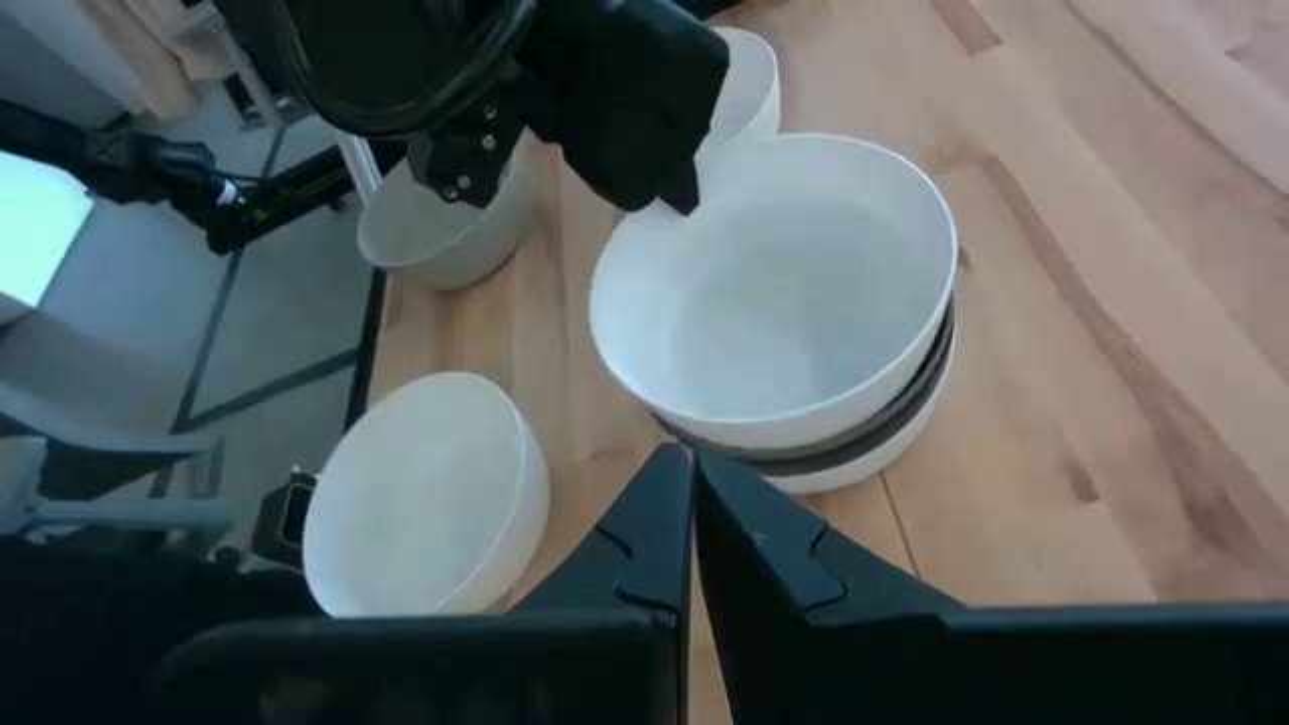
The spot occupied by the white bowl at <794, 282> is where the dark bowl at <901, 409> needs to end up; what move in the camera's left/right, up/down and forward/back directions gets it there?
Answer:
left 30 millimetres, up 58 millimetres, forward 59 millimetres
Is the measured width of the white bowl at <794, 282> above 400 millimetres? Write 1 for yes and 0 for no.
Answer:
0
